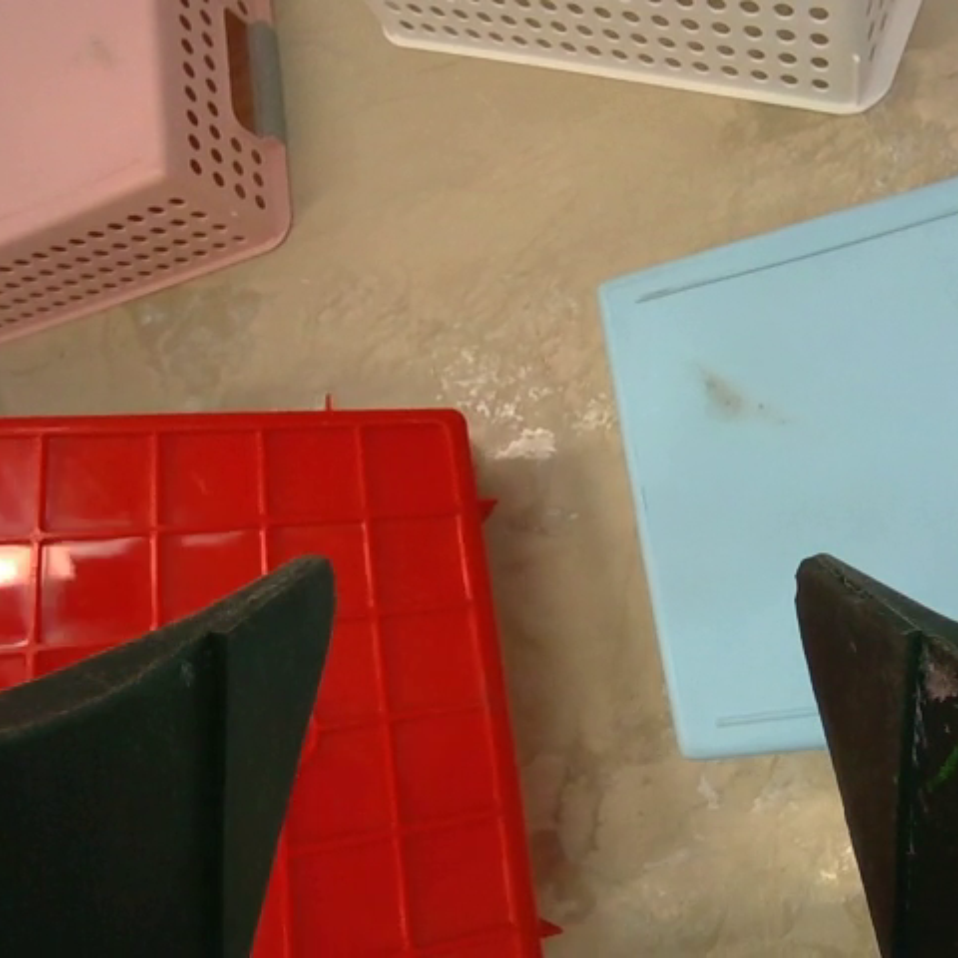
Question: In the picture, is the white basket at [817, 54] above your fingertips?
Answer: Yes.

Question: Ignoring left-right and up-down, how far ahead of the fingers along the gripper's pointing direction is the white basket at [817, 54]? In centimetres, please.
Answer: Around 28.3 cm forward.

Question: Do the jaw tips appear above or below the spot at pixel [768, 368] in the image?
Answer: In the image, the jaw tips are below the spot at pixel [768, 368].

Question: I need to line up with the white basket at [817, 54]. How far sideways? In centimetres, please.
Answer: Approximately 11.1 cm to the right.

